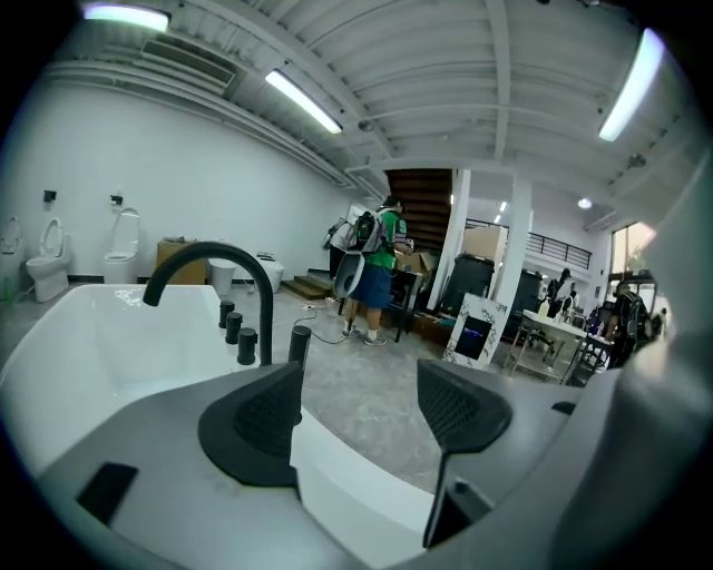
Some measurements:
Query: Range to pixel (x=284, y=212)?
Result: I'd estimate 289.2 centimetres.
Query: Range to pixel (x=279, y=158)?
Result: I'd estimate 240.0 centimetres.
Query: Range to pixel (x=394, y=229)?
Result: I'd estimate 146.1 centimetres.
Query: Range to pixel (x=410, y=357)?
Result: I'd estimate 165.5 centimetres.
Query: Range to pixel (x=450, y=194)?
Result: I'd estimate 275.2 centimetres.
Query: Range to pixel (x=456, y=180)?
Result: I'd estimate 256.2 centimetres.
